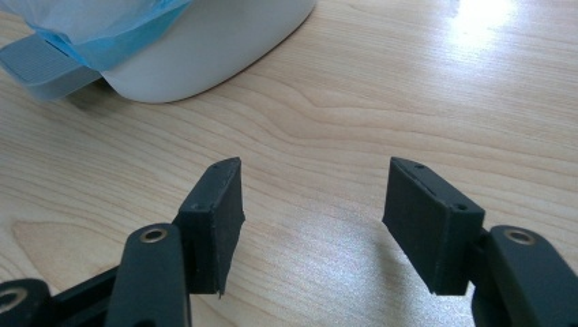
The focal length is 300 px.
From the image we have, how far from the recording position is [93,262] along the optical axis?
0.405 feet

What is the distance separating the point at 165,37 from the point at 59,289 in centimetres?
11.7

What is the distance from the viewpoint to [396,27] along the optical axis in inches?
7.84

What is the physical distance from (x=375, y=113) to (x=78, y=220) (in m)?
0.15

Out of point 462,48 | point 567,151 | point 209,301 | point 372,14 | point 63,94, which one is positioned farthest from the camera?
point 372,14

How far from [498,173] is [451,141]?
24 millimetres

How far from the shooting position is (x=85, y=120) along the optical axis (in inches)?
6.96

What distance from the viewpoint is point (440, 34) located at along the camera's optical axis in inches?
7.45

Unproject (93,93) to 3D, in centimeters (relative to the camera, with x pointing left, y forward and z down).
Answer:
(12.7, 19.1, -4.5)

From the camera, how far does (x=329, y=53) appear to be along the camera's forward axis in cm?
19.0

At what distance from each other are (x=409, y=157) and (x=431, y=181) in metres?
0.06

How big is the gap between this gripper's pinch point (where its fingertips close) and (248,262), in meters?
0.04

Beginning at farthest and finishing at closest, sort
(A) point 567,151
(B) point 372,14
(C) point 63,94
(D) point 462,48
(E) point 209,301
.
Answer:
1. (B) point 372,14
2. (D) point 462,48
3. (C) point 63,94
4. (A) point 567,151
5. (E) point 209,301

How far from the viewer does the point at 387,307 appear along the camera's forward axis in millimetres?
103

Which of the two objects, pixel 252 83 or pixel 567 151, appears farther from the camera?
pixel 252 83

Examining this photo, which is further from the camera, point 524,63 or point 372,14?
point 372,14

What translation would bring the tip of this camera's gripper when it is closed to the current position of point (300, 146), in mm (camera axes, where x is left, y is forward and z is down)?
(3, 36, -15)

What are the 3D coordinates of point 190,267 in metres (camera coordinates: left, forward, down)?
(0.024, 0.071, 0.025)

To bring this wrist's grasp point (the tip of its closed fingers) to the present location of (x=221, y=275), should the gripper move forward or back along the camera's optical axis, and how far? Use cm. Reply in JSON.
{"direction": "back", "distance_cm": 3.9}

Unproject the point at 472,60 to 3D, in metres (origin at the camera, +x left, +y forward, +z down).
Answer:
(-0.107, 0.172, -0.060)

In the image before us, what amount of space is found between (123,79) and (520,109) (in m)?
0.20

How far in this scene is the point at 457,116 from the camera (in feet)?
0.49

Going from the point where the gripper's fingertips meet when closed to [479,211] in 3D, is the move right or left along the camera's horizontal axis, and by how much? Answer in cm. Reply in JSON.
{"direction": "right", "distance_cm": 3.3}

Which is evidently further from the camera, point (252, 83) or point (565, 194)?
point (252, 83)

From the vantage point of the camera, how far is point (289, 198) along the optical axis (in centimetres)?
13.2

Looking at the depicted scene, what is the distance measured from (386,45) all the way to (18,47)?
0.736ft

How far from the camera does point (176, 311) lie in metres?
0.05
